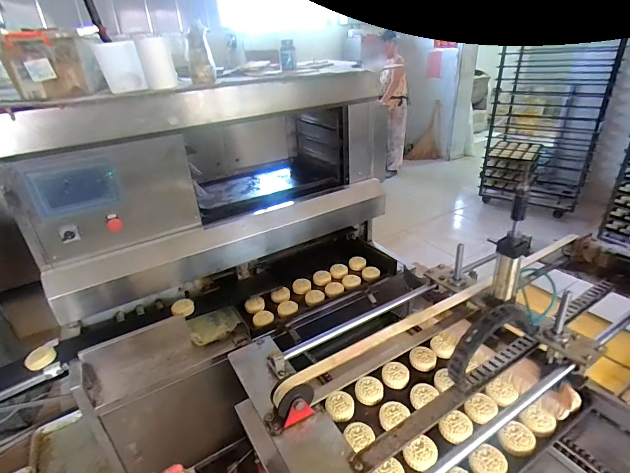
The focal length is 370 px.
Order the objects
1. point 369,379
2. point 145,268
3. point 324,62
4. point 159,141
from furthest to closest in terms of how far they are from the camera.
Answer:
point 324,62, point 145,268, point 159,141, point 369,379

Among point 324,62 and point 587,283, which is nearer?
point 587,283

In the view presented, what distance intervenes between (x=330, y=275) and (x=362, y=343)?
2.349 feet

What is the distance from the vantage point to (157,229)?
1175 millimetres

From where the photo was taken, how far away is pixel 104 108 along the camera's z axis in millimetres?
1155

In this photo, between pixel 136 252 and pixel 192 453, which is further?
pixel 192 453

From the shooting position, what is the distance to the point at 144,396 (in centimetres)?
110.7

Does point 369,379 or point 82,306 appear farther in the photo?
point 82,306

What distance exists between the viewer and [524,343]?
797 millimetres

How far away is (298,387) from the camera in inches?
26.14

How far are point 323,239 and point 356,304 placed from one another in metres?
0.365

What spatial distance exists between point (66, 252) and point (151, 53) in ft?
2.104

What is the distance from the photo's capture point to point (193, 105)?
109.7 centimetres

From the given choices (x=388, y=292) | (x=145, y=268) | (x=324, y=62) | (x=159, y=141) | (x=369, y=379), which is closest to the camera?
(x=369, y=379)

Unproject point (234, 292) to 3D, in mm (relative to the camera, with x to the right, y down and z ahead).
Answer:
(-310, 216, 1415)

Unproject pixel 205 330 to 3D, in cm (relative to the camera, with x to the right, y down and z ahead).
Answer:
(-36.9, 31.6, 122.7)

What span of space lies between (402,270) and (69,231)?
3.808 feet

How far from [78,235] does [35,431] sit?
3.590 feet

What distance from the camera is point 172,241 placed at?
48.64 inches

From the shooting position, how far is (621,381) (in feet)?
2.946

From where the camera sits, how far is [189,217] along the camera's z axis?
1.219 metres

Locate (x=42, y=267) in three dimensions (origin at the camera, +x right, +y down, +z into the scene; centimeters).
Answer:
(-80.9, 9.0, 108.4)

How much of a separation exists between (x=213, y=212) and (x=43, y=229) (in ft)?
1.760
